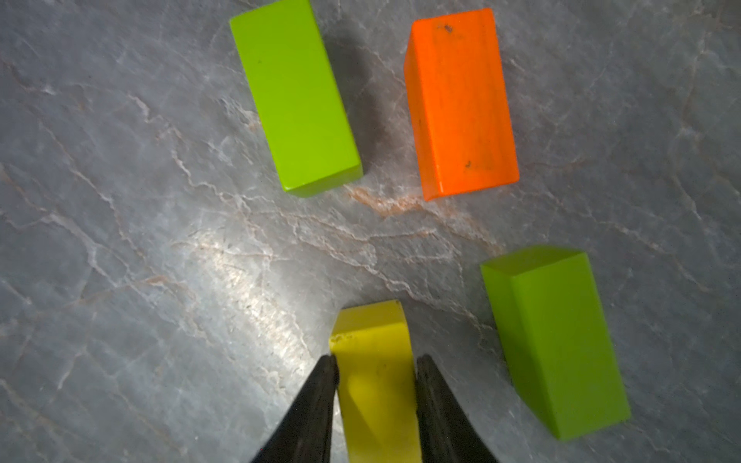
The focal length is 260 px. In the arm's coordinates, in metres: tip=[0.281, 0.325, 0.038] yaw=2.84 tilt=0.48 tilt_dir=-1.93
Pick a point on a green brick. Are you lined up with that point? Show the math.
Green brick: at (296, 100)
Going straight down, the gripper lands at: (372, 374)
Gap right in the image ≈ -0.028 m
Gap up in the image ≈ 0.092 m
Image right, in the arm's axes = (cos(yaw), sin(yaw)) = (cos(2.84), sin(2.84)) = (-0.955, 0.297)
Image up, in the arm's axes = (-sin(yaw), cos(yaw)) = (-0.297, -0.955)
Move = gap right × image right + gap up × image up = -0.028 × (-0.955, 0.297) + 0.092 × (-0.297, -0.955) = (-0.001, -0.096) m
Goal = tip + move = (0.281, 0.325) + (-0.001, -0.096) = (0.280, 0.229) m
Distance to move = √((-0.001)² + (-0.096)²) = 0.096 m
Lined up (within 0.02 m)? 0.096 ≥ 0.02, so no
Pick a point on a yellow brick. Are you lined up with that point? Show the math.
Yellow brick: at (371, 324)
Going straight down, the gripper lands at: (372, 374)
Gap right in the image ≈ 0.000 m
Gap up in the image ≈ 0.018 m
Image right, in the arm's axes = (cos(yaw), sin(yaw)) = (cos(2.84), sin(2.84)) = (-0.955, 0.297)
Image up, in the arm's axes = (-sin(yaw), cos(yaw)) = (-0.297, -0.955)
Move = gap right × image right + gap up × image up = 0.000 × (-0.955, 0.297) + 0.018 × (-0.297, -0.955) = (-0.005, -0.017) m
Goal = tip + move = (0.281, 0.325) + (-0.005, -0.017) = (0.276, 0.308) m
Distance to move = √((-0.005)² + (-0.017)²) = 0.018 m
Lined up (within 0.02 m)? 0.018 < 0.02, so yes
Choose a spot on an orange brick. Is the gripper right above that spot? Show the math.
Orange brick: at (459, 104)
Going straight down, the gripper lands at: (372, 374)
Gap right in the image ≈ 0.030 m
Gap up in the image ≈ 0.092 m
Image right, in the arm's axes = (cos(yaw), sin(yaw)) = (cos(2.84), sin(2.84)) = (-0.955, 0.297)
Image up, in the arm's axes = (-sin(yaw), cos(yaw)) = (-0.297, -0.955)
Move = gap right × image right + gap up × image up = 0.030 × (-0.955, 0.297) + 0.092 × (-0.297, -0.955) = (-0.056, -0.079) m
Goal = tip + move = (0.281, 0.325) + (-0.056, -0.079) = (0.225, 0.246) m
Distance to move = √((-0.056)² + (-0.079)²) = 0.097 m
Lined up (within 0.02 m)? 0.097 ≥ 0.02, so no
